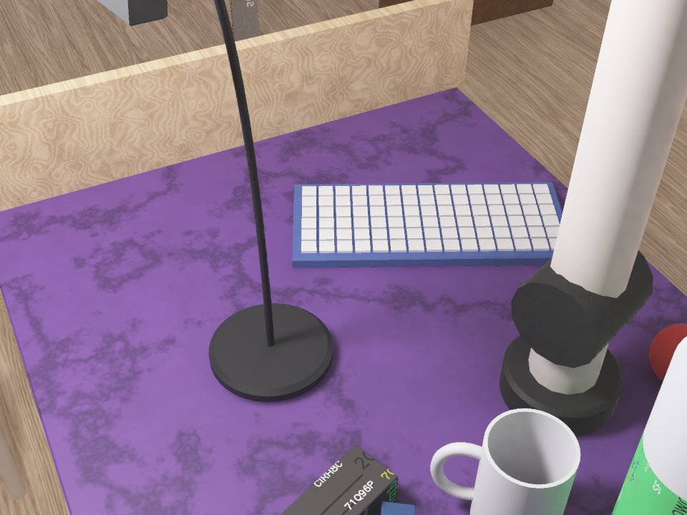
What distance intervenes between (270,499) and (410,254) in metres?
0.317

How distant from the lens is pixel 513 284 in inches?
36.74

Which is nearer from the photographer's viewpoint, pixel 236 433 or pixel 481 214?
pixel 236 433

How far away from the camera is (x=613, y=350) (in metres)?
0.867

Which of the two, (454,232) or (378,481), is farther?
(454,232)

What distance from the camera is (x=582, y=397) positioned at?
779mm

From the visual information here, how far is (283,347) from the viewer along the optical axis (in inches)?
33.13

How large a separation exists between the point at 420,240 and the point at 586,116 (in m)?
0.354

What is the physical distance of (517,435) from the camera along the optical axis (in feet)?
2.328

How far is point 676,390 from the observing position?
1.767 feet

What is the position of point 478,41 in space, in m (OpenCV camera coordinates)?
(0.420, -0.672, 2.786)

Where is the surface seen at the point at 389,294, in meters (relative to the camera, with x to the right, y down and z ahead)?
(0.047, 0.038, 0.921)

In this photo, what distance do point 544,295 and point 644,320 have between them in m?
0.237

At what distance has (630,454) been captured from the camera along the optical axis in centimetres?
77.8

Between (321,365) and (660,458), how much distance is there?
34.1 cm

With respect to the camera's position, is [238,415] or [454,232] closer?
[238,415]

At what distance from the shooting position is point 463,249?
948 mm

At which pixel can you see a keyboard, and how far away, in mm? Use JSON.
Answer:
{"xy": [424, 224], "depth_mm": 976}
